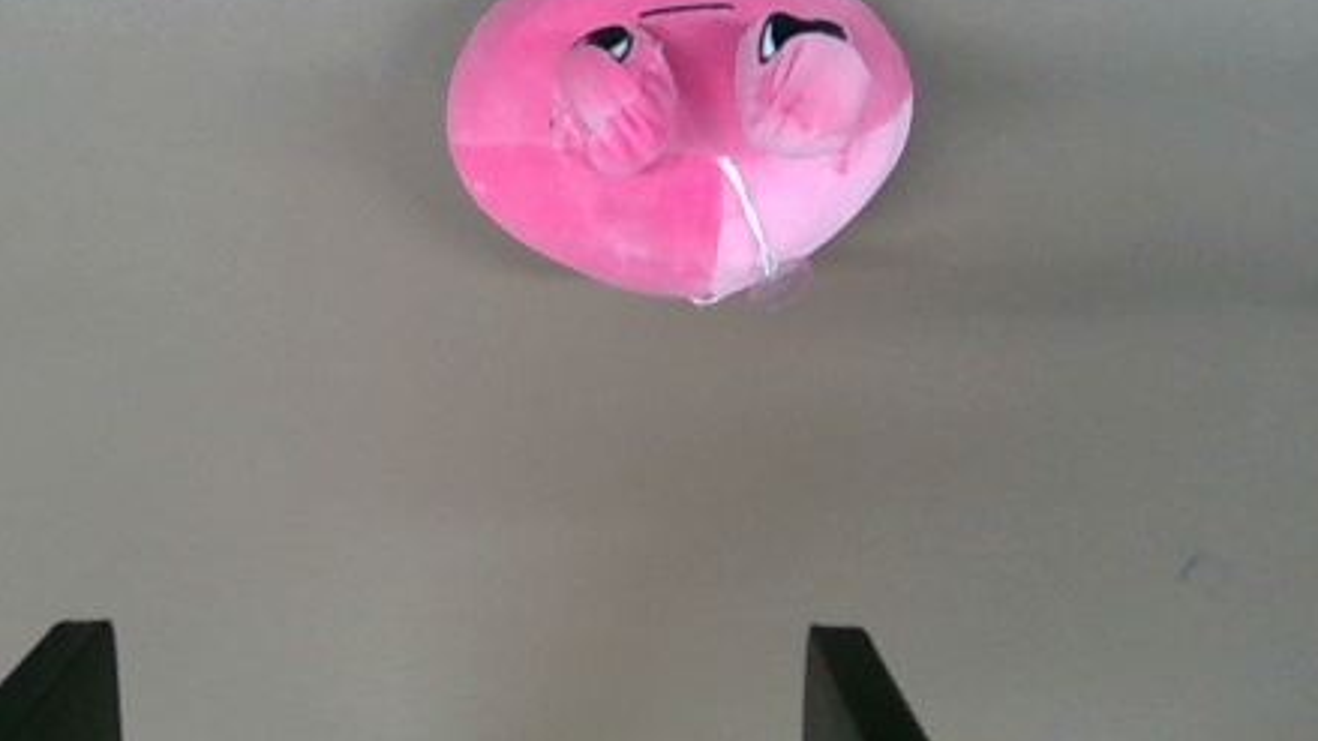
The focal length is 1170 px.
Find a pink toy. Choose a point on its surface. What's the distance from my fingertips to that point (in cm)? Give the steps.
Where the fingertips would meet: pixel (461, 695), depth ≈ 16.4 cm
Pink toy: pixel (683, 124), depth ≈ 41.7 cm
Ahead = object depth − fingertip depth = 41.7 − 16.4 = 25.3 cm
Right of the fingertips ≈ 6.3 cm
Down from the fingertips ≈ -10.9 cm
Total distance = √(ahead² + right² + down²) = √(25.3² + 6.3² + (-10.9)²) = 28.3 cm
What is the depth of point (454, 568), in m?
0.63
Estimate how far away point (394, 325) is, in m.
0.59
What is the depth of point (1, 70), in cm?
57.1
